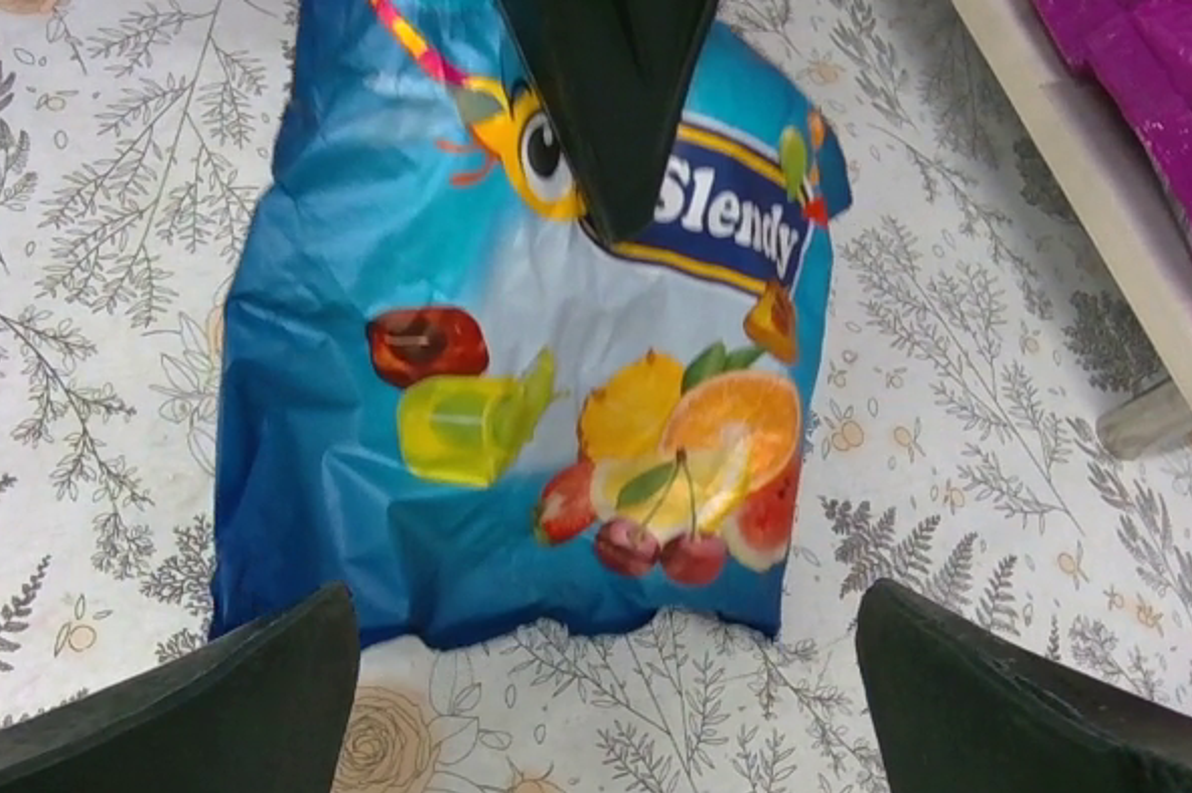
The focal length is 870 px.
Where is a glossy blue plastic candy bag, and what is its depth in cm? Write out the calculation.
Pixel: (516, 397)
Endpoints: (228, 309), (821, 346)
Apparent size = sqrt((821 - 228)**2 + (346 - 309)**2) = 594 px
True size ~ 15.8 cm
Distance from the camera = focal length * true size / apparent size = 870 * 15.8 / 594 = 23.1 cm
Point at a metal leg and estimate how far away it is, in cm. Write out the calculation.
Pixel: (1150, 421)
Endpoints: (1101, 444), (1186, 401)
Apparent size = sqrt((1186 - 1101)**2 + (444 - 401)**2) = 95 px
True size ~ 4.0 cm
Distance from the camera = focal length * true size / apparent size = 870 * 4.0 / 95 = 36.6 cm
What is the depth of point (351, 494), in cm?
20.6
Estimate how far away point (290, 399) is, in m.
0.20
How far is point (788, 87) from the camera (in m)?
0.24
